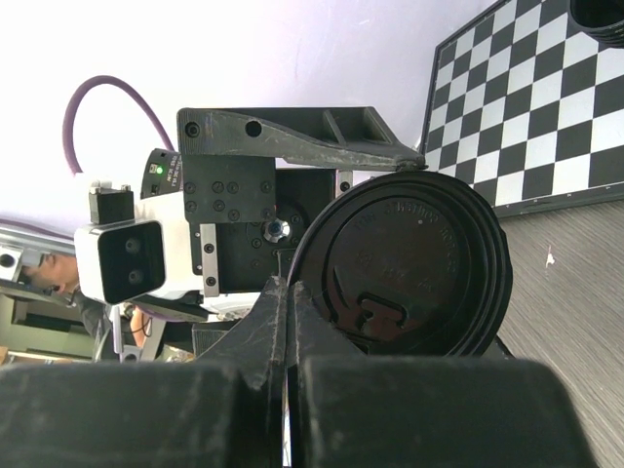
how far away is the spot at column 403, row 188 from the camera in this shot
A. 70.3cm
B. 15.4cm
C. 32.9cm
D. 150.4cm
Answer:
B. 15.4cm
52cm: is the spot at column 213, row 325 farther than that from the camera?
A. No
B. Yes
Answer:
A. No
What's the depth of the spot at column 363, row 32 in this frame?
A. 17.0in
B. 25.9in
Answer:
B. 25.9in
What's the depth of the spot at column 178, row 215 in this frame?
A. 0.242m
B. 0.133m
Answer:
A. 0.242m
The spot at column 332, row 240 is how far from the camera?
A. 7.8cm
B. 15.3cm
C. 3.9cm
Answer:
B. 15.3cm
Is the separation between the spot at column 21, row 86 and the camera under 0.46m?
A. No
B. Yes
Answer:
A. No
